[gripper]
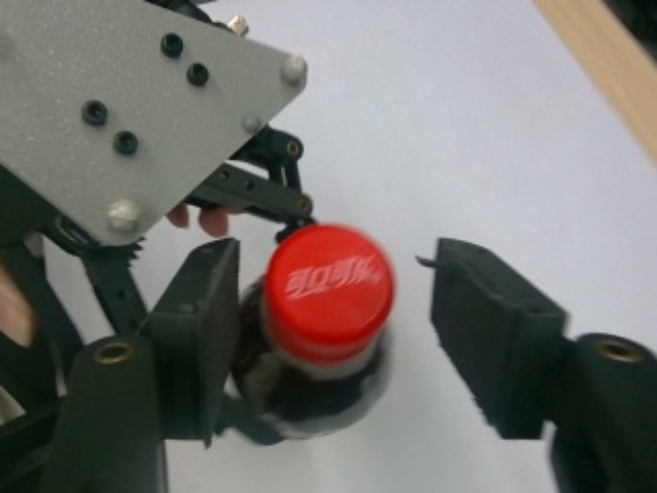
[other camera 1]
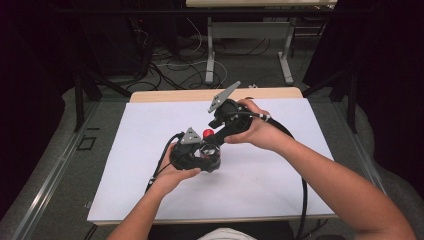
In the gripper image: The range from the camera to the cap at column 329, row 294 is 10.7 cm.
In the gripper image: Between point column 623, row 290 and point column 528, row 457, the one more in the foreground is point column 528, row 457.
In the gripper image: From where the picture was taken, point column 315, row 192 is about 35.4 cm away.
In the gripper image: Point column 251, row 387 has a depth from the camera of 14.0 cm.
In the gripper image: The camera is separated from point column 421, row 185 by 36.4 cm.
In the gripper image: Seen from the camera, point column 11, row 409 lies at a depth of 29.5 cm.
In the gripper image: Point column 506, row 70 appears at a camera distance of 42.1 cm.
